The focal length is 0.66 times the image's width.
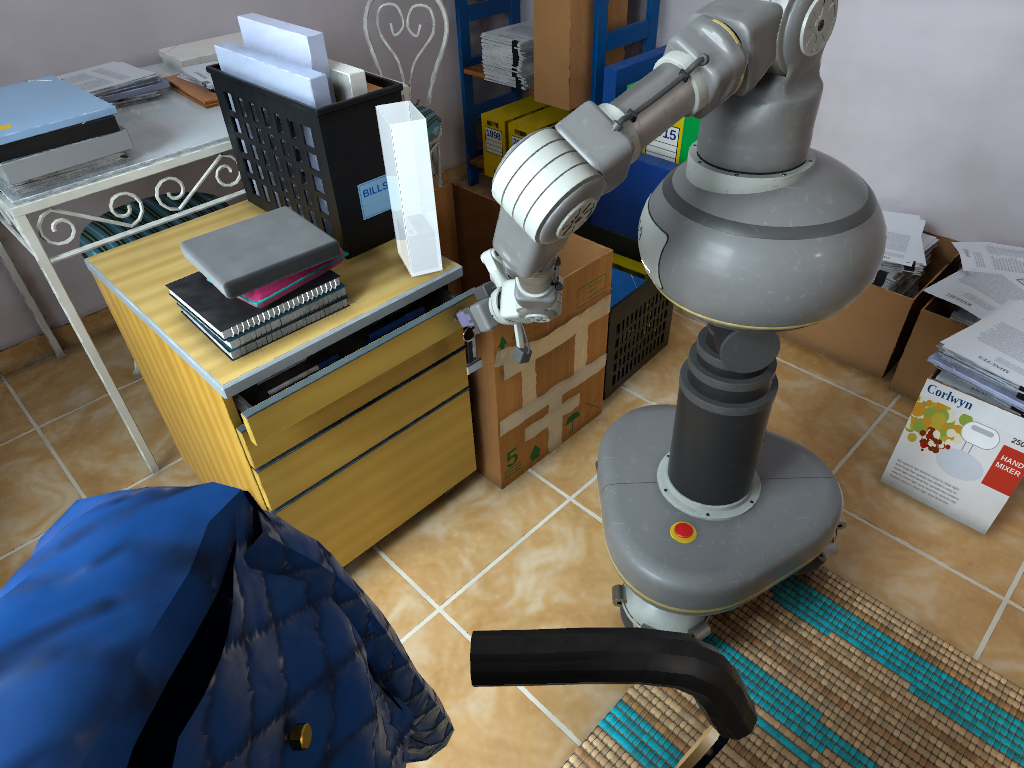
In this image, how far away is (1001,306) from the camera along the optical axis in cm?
157.2

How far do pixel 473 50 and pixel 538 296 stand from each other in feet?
7.37

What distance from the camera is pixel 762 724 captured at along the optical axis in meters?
1.24

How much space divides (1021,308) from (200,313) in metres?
1.71

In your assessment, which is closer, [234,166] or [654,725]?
[654,725]

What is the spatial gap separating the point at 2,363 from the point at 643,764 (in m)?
2.12

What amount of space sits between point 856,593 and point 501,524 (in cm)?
77.3

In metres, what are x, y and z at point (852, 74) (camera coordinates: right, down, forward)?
(1.017, -0.925, 2.058)

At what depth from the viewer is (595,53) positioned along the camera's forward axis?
7.386 ft

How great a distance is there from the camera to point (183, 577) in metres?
0.33

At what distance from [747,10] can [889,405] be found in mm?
1451

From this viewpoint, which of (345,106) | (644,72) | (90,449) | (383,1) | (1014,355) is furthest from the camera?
(383,1)

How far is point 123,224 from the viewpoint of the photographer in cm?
146.0

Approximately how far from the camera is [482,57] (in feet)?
8.44

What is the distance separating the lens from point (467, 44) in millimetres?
2695

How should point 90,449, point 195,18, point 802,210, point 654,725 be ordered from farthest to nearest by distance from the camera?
point 195,18
point 90,449
point 654,725
point 802,210

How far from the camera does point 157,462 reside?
1.81 metres

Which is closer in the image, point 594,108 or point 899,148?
point 594,108

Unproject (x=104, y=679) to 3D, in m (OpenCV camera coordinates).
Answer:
(-0.167, 0.121, 0.282)

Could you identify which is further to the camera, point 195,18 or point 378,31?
point 378,31

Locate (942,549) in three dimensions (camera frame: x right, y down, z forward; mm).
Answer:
(953, 366, 1525)

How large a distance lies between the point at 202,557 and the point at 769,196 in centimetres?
78.7

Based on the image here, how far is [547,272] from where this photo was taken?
85.9 cm
